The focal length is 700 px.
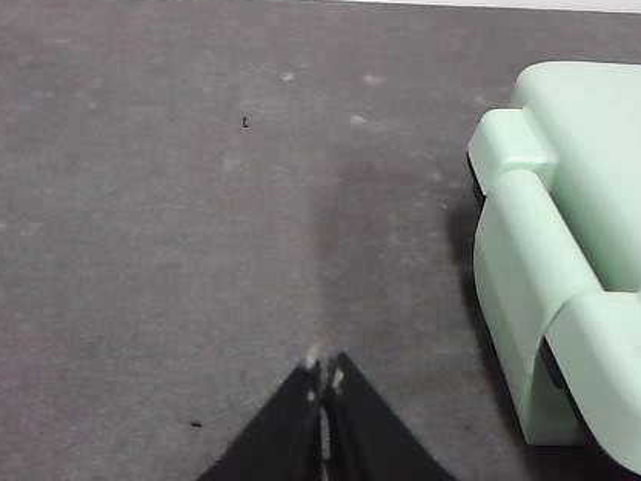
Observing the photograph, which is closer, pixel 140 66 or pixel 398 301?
pixel 398 301

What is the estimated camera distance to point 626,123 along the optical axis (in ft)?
0.918

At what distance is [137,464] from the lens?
241 millimetres

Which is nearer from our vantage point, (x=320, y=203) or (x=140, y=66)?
(x=320, y=203)

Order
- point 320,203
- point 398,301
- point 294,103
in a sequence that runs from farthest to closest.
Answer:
point 294,103
point 320,203
point 398,301

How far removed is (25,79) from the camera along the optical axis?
48.5cm

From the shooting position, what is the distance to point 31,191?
1.220 feet

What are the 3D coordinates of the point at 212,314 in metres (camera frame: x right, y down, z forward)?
(-0.046, 0.032, 0.303)

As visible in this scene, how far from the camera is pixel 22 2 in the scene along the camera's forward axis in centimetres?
62.1

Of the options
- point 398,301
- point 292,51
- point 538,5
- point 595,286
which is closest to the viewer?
point 595,286

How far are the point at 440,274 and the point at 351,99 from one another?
0.198m

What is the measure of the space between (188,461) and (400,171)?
0.226m

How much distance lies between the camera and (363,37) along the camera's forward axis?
0.597m

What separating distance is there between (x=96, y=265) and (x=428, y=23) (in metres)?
0.426

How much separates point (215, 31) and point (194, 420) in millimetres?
413

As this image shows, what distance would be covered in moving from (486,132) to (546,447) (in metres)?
0.129

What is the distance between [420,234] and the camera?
0.360m

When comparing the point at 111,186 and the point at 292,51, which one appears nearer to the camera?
the point at 111,186

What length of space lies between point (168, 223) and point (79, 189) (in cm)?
5.9

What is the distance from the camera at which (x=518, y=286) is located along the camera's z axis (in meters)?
0.240

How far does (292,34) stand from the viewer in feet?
1.939

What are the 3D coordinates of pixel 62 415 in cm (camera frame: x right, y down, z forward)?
(-9.3, 6.3, 25.5)

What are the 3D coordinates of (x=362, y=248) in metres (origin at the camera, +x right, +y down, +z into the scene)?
(0.021, 0.004, 0.348)
